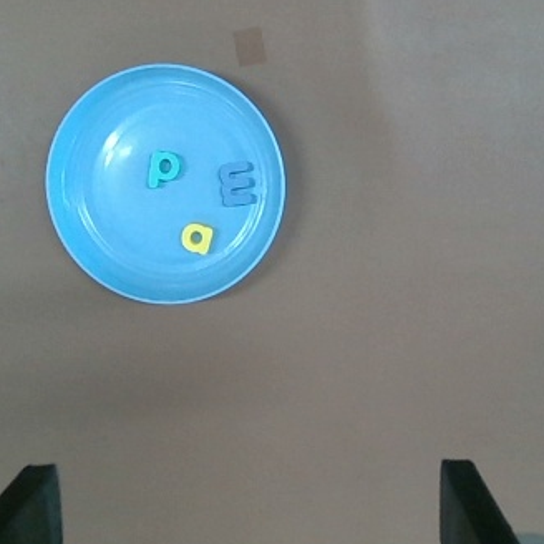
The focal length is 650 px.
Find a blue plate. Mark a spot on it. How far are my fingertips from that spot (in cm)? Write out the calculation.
Where the fingertips would meet: pixel (253, 474), depth ≈ 16.4 cm
Blue plate: pixel (165, 173), depth ≈ 54.4 cm
Forward = object depth - fingertip depth = 54.4 - 16.4 = 38.0 cm
Right of the fingertips ≈ -9.9 cm
Down from the fingertips ≈ -11.1 cm
Distance = √(forward² + right² + down²) = √(38.0² + (-9.9)² + (-11.1)²) = 40.8 cm
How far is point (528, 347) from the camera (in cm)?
56.2
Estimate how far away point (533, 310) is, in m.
0.56
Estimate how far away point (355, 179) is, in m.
0.55
